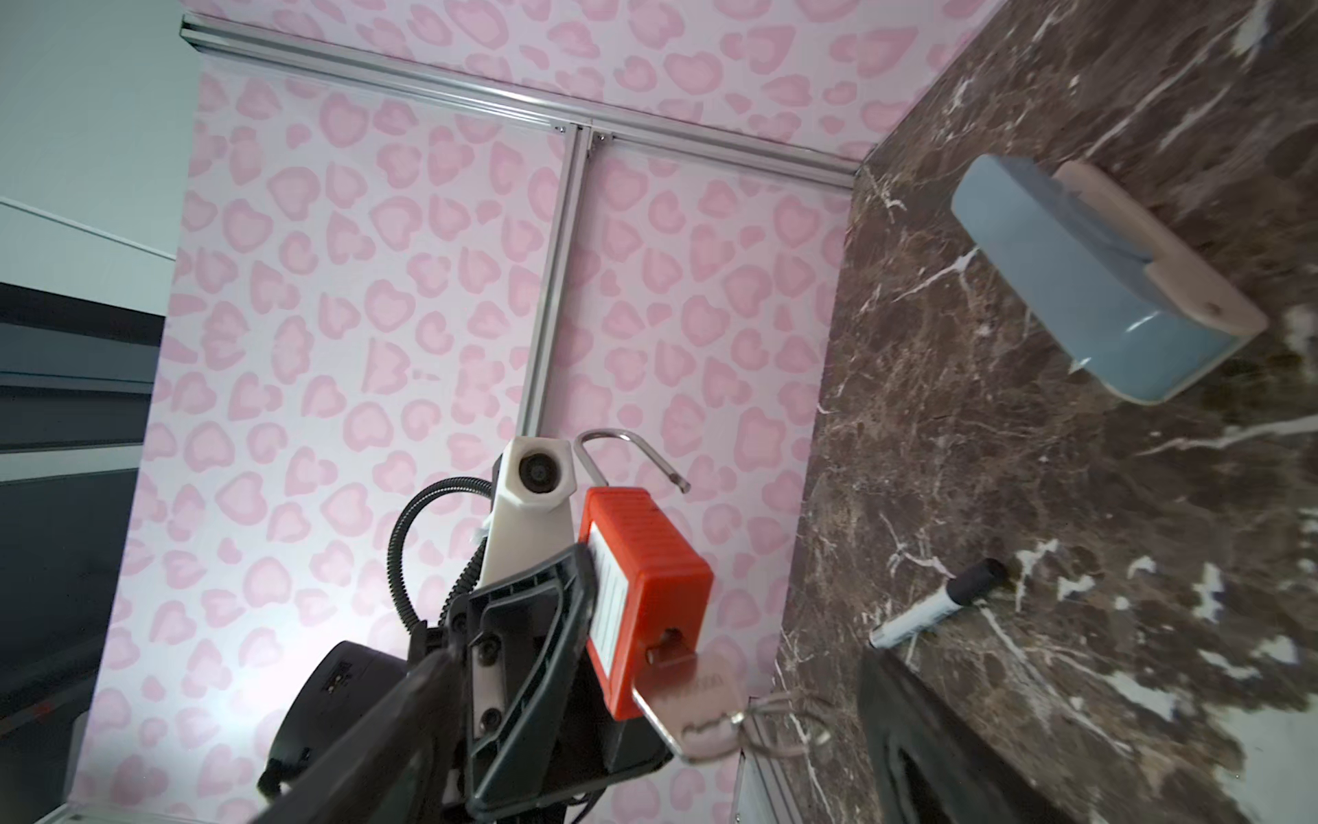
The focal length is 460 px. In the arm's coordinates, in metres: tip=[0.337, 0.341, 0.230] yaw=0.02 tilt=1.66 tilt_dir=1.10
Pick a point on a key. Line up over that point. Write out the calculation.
Key: pixel (695, 695)
Spot straight below the gripper: right of the image
Gap right in the image ≈ -0.005 m
Gap up in the image ≈ 0.008 m
Image right, in the arm's axes = (cos(yaw), sin(yaw)) = (cos(0.02), sin(0.02)) = (1.000, 0.020)
Image up, in the arm's axes = (-sin(yaw), cos(yaw)) = (-0.020, 1.000)
Move = gap right × image right + gap up × image up = -0.005 × (1.000, 0.020) + 0.008 × (-0.020, 1.000) = (-0.005, 0.008) m
Target = tip + move = (0.337, 0.341) + (-0.005, 0.008) = (0.332, 0.349) m
Length of the move = √((-0.005)² + 0.008²) = 0.009 m
Already lined up (within 0.02 m)? 0.009 < 0.02, so yes
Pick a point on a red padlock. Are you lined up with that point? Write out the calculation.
Red padlock: pixel (646, 592)
Spot straight below the gripper: right of the image
Gap right in the image ≈ 0.012 m, ignoring height (the point only appears left of the landing spot because of the viewpoint)
Gap up in the image ≈ 0.012 m
Image right, in the arm's axes = (cos(yaw), sin(yaw)) = (cos(0.02), sin(0.02)) = (1.000, 0.020)
Image up, in the arm's axes = (-sin(yaw), cos(yaw)) = (-0.020, 1.000)
Move = gap right × image right + gap up × image up = 0.012 × (1.000, 0.020) + 0.012 × (-0.020, 1.000) = (0.012, 0.012) m
Target = tip + move = (0.337, 0.341) + (0.012, 0.012) = (0.349, 0.353) m
Length of the move = √(0.012² + 0.012²) = 0.017 m
Lined up (within 0.02 m)? 0.017 < 0.02, so yes
